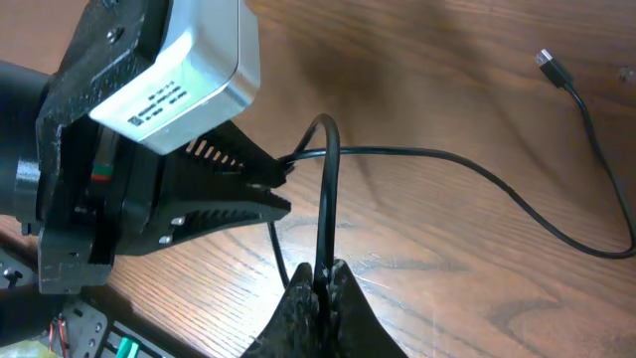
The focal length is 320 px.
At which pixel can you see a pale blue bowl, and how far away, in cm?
No pale blue bowl in this image
Distance of the point at column 560, row 22 relative to the plug at column 547, row 61 (cm)? No need to be exact. Leave out the unit.
4
